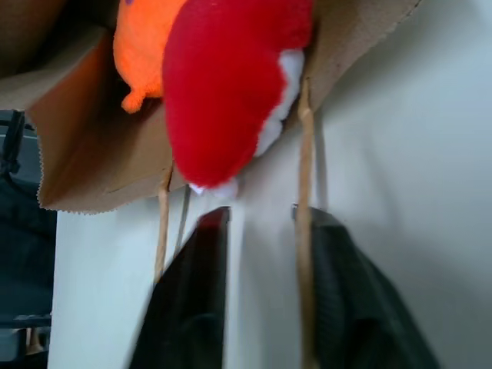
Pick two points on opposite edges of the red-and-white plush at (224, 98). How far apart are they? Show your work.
Physical size: about 3.9 cm
Endpoints: (164, 98), (294, 98)
Size in pixels = 294 - 164 = 130 px
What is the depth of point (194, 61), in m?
0.084
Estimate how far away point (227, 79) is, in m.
0.085
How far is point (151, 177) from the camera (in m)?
0.128
